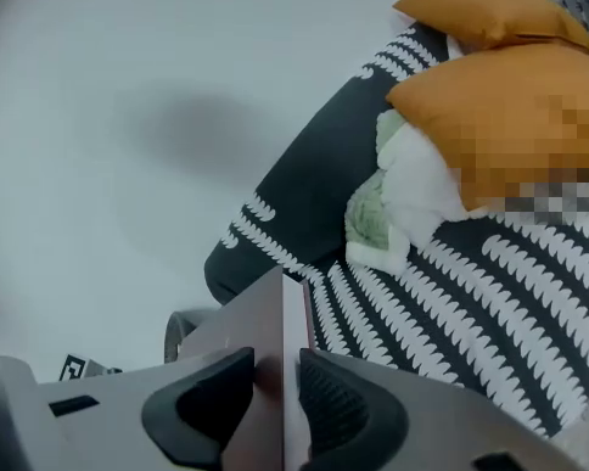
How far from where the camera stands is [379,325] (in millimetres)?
310

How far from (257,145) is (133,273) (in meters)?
0.652

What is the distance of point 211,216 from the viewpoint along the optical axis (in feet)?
1.797

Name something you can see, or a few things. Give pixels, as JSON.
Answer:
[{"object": "black-and-white sofa seat", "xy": [492, 309]}, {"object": "book", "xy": [262, 346]}]

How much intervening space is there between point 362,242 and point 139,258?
2.434 feet

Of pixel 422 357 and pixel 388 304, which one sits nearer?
pixel 422 357

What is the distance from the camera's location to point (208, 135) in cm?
46.6

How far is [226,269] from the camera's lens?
538 mm

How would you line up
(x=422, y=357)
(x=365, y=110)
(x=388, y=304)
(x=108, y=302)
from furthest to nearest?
(x=108, y=302), (x=365, y=110), (x=388, y=304), (x=422, y=357)

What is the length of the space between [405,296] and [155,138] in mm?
740

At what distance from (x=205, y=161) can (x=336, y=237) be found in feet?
1.446

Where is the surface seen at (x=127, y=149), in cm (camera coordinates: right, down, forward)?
(-49.5, -28.1, 41.2)

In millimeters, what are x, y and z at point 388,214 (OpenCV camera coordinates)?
(208, -49, 388)

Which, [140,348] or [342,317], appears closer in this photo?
[342,317]

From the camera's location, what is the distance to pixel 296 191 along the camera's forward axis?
0.493m

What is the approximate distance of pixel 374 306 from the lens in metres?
0.345

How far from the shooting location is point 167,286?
0.595 meters

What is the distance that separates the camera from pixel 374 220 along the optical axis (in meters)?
0.408
